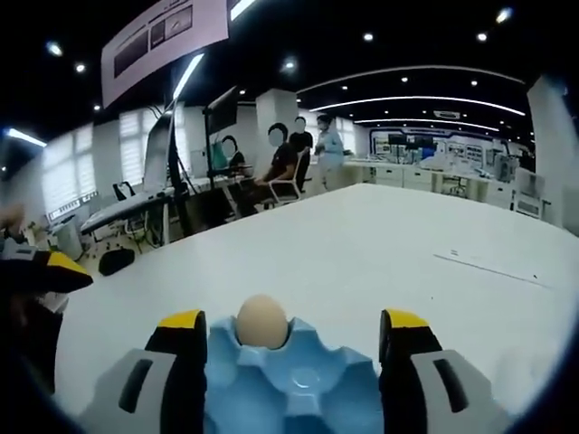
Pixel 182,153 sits 3.6 m from the camera.
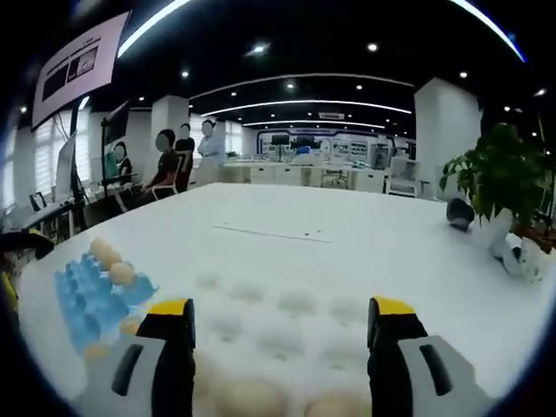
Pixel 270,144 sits 5.6 m from the camera.
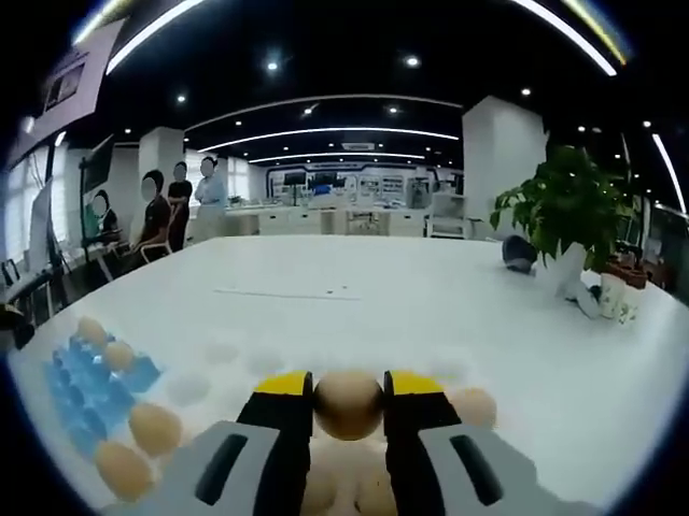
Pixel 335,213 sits 2.8 m from the camera.
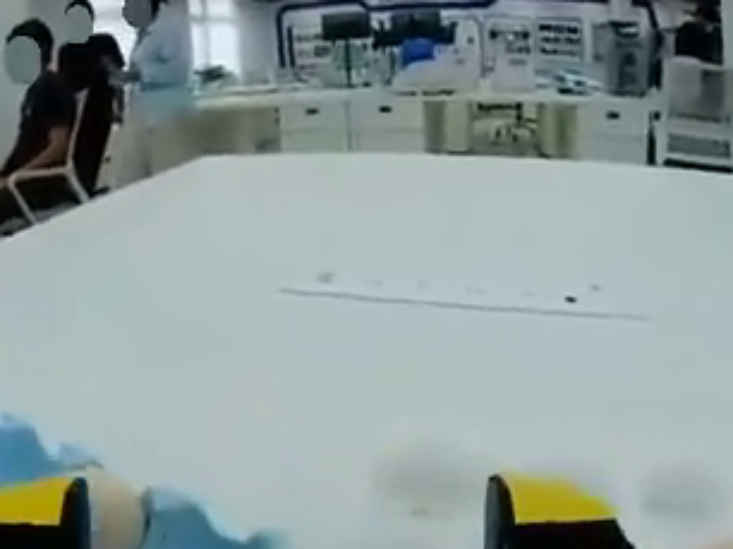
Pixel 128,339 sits 0.3 m from the camera.
